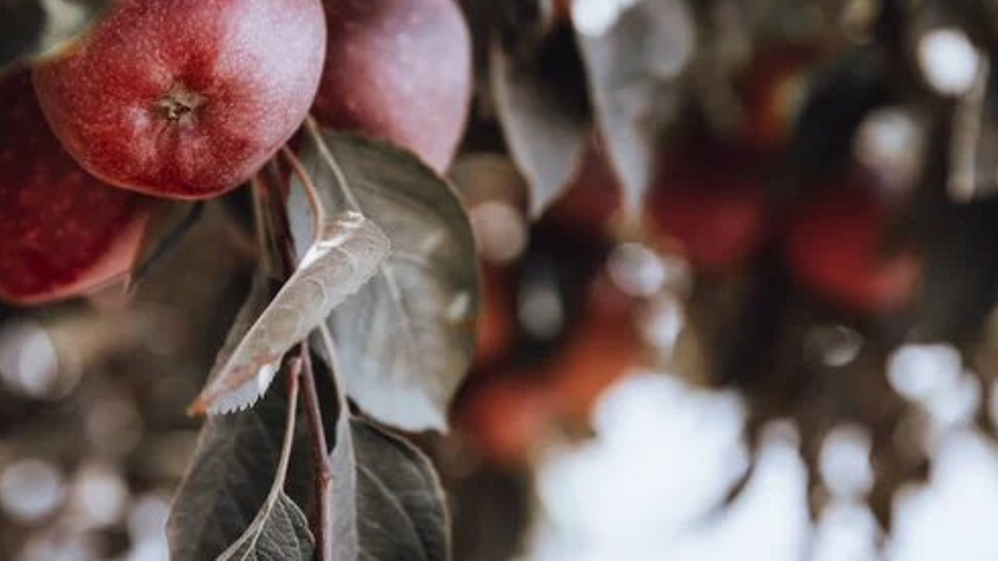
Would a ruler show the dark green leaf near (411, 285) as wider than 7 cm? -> No
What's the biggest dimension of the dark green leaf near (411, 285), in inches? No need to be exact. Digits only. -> 3
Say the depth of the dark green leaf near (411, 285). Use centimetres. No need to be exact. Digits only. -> 52
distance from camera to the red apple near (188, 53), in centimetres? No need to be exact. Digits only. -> 44
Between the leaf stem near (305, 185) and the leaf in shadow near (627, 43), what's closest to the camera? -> leaf stem
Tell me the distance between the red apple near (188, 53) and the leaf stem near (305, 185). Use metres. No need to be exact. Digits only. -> 0.05
